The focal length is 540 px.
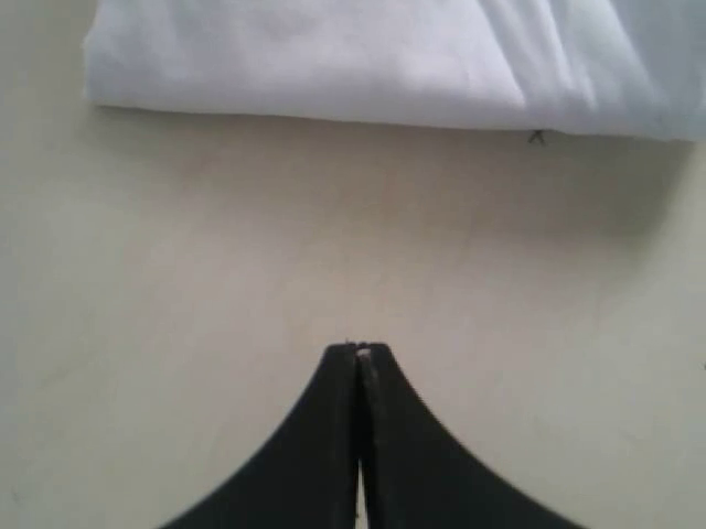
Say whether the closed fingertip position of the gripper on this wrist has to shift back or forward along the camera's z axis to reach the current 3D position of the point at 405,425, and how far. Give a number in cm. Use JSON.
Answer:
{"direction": "back", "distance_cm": 3.7}

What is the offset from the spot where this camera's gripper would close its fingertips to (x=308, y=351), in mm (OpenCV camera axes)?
(-18, 10, 84)

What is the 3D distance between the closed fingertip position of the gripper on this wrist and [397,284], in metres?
0.090

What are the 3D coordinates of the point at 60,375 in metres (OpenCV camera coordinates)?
(-0.108, 0.050, 0.203)

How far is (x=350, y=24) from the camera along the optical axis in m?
0.219

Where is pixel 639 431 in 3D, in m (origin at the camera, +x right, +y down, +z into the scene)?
(0.105, 0.070, 0.200)

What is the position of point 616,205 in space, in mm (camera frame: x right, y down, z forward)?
(102, -13, 211)

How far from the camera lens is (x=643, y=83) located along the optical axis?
19.1 cm

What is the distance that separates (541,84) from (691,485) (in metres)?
0.156

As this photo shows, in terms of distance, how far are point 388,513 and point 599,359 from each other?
0.169 metres

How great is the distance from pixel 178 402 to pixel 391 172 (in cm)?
11.8

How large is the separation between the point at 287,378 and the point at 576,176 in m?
0.135

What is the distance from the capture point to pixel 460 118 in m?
0.212

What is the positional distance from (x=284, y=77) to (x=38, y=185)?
0.104 metres

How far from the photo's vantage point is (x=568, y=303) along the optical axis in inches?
8.12

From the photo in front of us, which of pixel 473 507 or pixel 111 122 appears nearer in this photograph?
pixel 473 507

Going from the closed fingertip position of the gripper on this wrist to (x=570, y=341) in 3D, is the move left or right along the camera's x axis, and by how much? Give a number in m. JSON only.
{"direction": "right", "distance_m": 0.081}

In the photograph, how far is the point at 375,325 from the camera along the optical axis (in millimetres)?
205

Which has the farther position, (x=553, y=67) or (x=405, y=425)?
(x=553, y=67)

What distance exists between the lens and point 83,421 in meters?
0.201

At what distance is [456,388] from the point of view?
202mm

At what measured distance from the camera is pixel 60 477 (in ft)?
0.651

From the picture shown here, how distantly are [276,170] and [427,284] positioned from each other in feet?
0.242

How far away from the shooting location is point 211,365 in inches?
8.01

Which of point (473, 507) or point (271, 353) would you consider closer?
point (473, 507)
